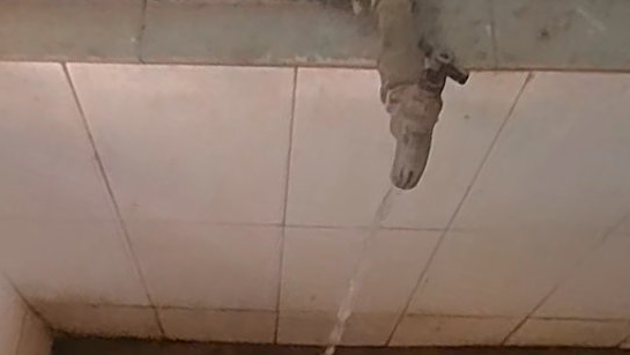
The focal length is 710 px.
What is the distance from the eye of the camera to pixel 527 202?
0.823 metres

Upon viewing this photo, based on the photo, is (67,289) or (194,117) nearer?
(194,117)

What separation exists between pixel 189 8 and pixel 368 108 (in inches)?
7.09

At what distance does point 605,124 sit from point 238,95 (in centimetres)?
34.6

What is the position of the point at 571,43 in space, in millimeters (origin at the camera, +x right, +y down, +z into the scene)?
(214, -112, 626)

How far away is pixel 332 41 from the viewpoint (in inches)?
24.17

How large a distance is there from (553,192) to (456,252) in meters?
0.169

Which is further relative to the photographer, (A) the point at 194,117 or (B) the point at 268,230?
(B) the point at 268,230

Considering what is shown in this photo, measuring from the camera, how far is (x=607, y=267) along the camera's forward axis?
976 millimetres

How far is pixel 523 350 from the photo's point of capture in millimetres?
1228

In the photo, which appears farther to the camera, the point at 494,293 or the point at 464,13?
the point at 494,293

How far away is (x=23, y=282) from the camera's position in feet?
3.079

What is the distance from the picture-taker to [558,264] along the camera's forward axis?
97.1 cm

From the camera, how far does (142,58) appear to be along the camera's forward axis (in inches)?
23.51

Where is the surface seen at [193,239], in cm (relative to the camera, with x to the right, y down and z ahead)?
(-15.6, 8.0, 89.6)

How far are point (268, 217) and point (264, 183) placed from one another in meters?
0.080

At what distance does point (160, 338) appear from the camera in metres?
1.183

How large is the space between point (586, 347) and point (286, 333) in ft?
1.635

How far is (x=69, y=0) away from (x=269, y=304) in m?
0.600

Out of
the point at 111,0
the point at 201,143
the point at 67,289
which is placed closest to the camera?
the point at 111,0

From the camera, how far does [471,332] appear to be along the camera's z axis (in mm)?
1178

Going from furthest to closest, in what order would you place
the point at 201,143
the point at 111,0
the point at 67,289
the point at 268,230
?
1. the point at 67,289
2. the point at 268,230
3. the point at 201,143
4. the point at 111,0

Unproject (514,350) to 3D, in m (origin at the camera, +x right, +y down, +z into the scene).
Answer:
(0.343, 0.300, 1.242)
